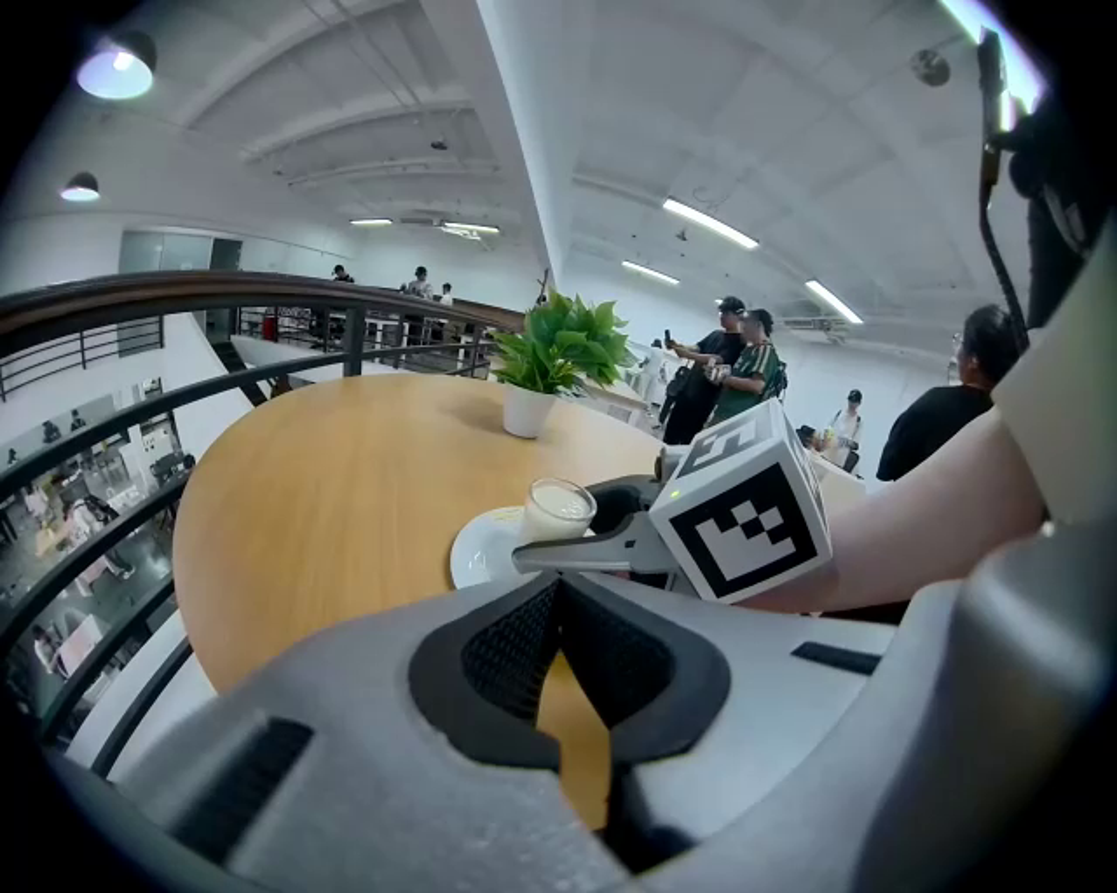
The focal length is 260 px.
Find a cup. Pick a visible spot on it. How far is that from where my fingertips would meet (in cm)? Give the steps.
Where the fingertips would meet: pixel (577, 565), depth ≈ 11.0 cm
Cup: pixel (561, 510), depth ≈ 19.5 cm
Ahead = object depth - fingertip depth = 19.5 - 11.0 = 8.5 cm
Right of the fingertips ≈ -0.7 cm
Down from the fingertips ≈ -0.4 cm
Total distance = √(ahead² + right² + down²) = √(8.5² + (-0.7)² + (-0.4)²) = 8.5 cm
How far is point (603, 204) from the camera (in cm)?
325.4
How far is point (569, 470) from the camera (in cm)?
44.2
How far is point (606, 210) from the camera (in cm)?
338.5
